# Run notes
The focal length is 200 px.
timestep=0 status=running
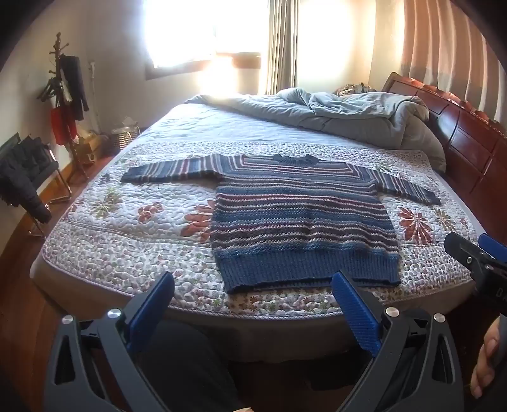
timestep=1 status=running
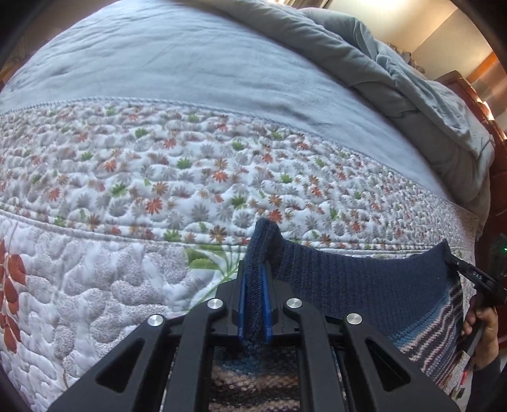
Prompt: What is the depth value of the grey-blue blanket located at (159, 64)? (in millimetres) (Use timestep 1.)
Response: Looks like 202 mm.

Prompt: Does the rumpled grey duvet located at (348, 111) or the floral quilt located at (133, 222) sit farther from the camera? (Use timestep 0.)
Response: The rumpled grey duvet is the more distant one.

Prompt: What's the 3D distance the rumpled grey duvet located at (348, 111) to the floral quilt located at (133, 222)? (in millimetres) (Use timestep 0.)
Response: About 1164 mm apart.

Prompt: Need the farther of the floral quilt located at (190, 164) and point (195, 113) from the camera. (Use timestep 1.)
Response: Looks like point (195, 113).

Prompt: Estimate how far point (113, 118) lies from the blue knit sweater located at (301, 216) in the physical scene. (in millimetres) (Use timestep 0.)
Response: approx 2741 mm

